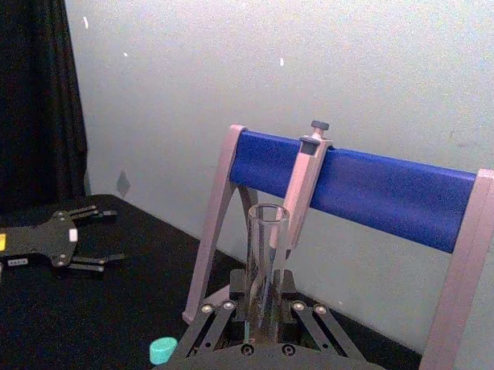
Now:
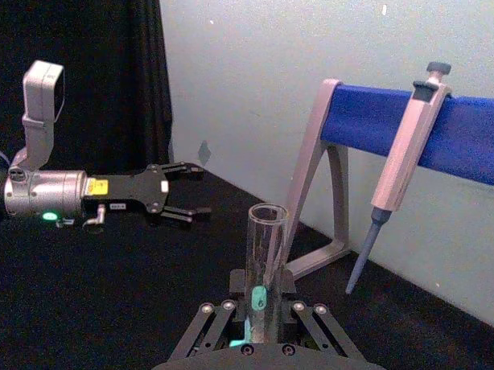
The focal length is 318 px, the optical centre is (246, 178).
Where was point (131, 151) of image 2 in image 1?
[40, 184]
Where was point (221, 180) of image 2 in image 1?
[141, 212]
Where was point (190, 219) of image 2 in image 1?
[101, 269]
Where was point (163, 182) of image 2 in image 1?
[72, 231]
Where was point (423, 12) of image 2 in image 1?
[312, 67]
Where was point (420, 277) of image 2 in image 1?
[326, 298]
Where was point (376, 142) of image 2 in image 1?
[275, 185]
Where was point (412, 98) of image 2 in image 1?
[300, 150]
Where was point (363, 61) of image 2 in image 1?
[267, 104]
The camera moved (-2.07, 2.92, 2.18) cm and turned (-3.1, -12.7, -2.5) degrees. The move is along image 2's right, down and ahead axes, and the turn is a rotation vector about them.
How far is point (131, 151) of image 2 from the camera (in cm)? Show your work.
Same point in image 1: (40, 184)
Lens distortion: small
Corrected for the turn = (40, 184) rotated by (3.1, 12.7, 2.5) degrees = (129, 160)
Parallax in y = 160 - 151 = 9 px, too small to triangulate
Estimated depth ≈ 101.3 cm
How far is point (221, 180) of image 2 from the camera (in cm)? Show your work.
Same point in image 1: (141, 212)
Lens distortion: small
Corrected for the turn = (141, 212) rotated by (3.1, 12.7, 2.5) degrees = (214, 191)
Parallax in y = 191 - 180 = 11 px
Pixels from centre = 191 - 178 = 13 px
Depth = (focal length * move down - pixels from centre * move ahead) / parallax = (318 * 2.92 - 13 * 2.18) / 11 = (928.56 - 28.34) / 11 = 900.22 / 11 = 81.8 cm
